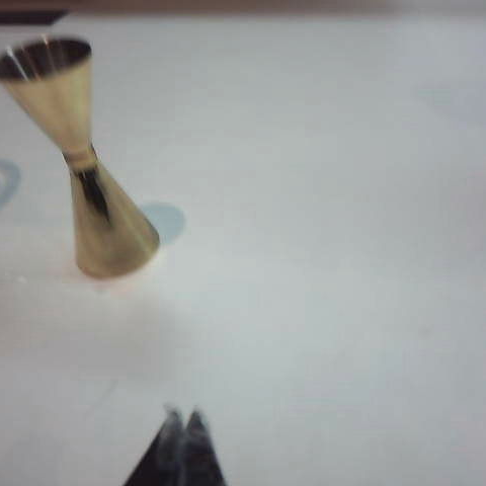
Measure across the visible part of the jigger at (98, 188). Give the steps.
Actual span: about 12.9 cm
Edge pixels: (32, 41), (134, 268)
Span in the image = sqrt((134 - 32)^2 + (268 - 41)^2) = 249 px
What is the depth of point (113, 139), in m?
0.384
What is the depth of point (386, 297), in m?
0.243
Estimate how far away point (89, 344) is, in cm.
23.9
